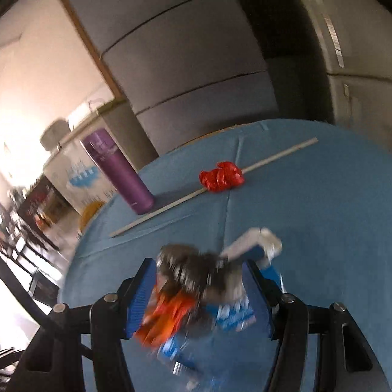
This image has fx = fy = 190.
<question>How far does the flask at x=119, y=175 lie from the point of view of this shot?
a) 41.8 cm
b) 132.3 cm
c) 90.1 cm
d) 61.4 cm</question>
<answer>a)</answer>
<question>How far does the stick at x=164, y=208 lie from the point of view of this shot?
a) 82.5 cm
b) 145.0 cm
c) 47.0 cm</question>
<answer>c)</answer>
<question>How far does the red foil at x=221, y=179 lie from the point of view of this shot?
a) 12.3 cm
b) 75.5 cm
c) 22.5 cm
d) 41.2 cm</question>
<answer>d)</answer>
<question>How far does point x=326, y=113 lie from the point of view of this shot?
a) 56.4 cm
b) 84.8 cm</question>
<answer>a)</answer>
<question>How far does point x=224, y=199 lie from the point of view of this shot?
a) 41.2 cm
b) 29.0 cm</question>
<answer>a)</answer>
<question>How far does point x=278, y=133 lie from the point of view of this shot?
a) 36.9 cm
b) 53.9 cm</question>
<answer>b)</answer>
